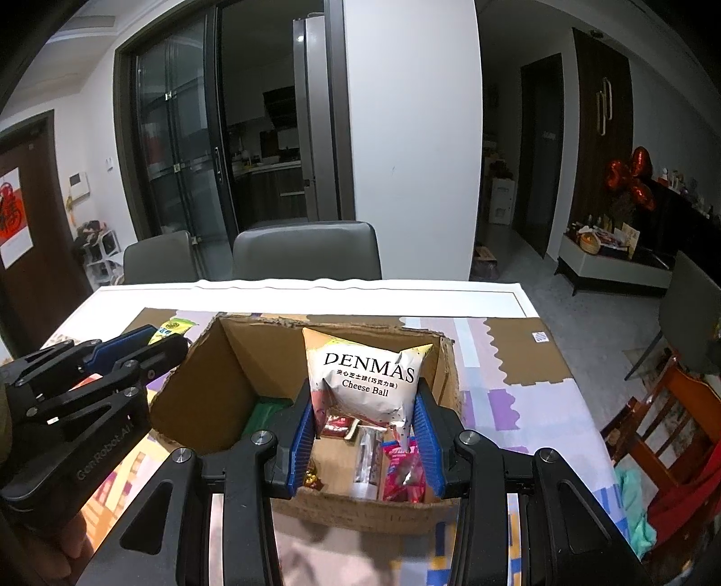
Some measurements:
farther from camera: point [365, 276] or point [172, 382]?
Point [365, 276]

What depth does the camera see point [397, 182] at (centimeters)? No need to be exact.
About 117 centimetres

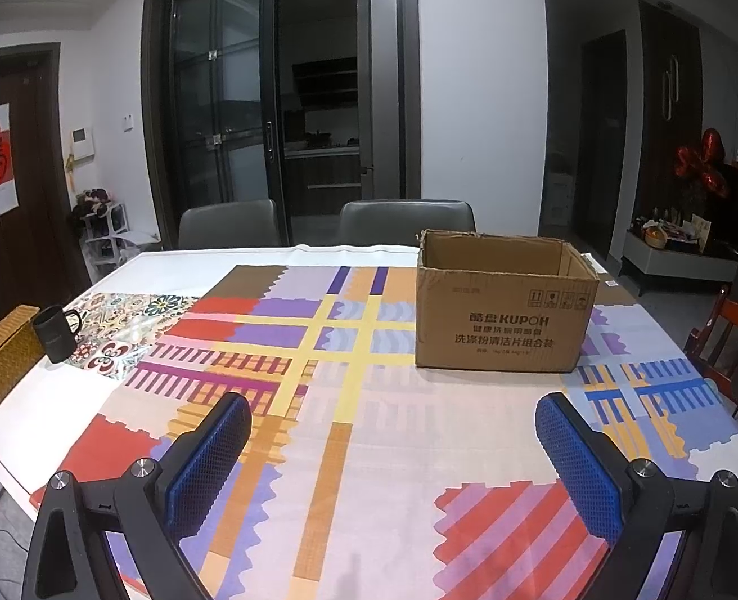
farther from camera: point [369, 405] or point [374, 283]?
Point [374, 283]

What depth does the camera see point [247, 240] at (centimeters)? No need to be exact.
About 104 centimetres

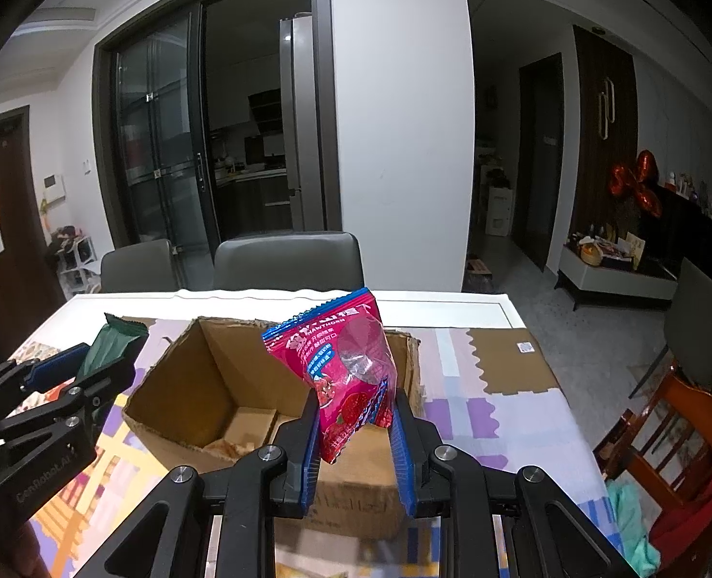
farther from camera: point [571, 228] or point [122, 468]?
Point [571, 228]

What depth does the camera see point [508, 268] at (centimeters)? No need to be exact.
About 252 centimetres

